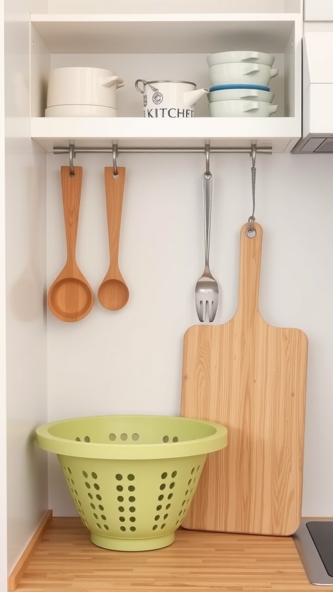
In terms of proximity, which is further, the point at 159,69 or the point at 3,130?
the point at 159,69

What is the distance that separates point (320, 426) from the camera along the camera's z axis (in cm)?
140

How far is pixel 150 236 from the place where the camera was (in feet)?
4.62

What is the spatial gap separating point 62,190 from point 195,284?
33 cm

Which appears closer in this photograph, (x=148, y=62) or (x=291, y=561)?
(x=291, y=561)

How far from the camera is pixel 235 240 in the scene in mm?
1404

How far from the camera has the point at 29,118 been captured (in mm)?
1227

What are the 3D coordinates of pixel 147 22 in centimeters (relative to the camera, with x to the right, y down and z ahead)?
(-3, -49, 123)

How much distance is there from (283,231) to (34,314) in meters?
0.53

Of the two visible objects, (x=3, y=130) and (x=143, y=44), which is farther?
(x=143, y=44)

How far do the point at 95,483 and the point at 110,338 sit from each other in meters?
0.34

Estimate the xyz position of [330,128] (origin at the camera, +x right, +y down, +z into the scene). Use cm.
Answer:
(28, -28, 116)

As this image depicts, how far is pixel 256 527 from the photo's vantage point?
1329 millimetres

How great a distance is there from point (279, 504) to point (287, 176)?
651 millimetres

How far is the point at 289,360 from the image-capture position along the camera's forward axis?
4.42ft

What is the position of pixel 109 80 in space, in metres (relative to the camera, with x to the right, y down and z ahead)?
(-0.10, -0.40, 1.26)

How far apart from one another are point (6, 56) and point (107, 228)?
0.43 m

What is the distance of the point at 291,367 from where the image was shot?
1347 millimetres

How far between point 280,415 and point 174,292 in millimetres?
325

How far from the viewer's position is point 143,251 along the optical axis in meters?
1.41

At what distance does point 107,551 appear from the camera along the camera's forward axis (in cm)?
121
